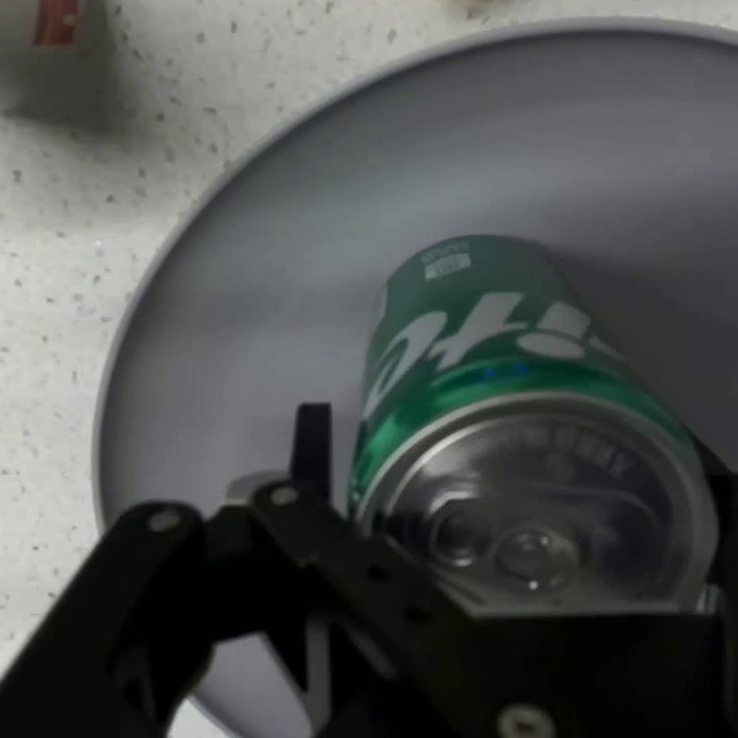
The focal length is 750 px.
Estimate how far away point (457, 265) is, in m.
0.177
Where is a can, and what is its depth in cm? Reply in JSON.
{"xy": [531, 480], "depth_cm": 12.3}
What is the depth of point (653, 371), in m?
0.214
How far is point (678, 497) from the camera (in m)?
0.122
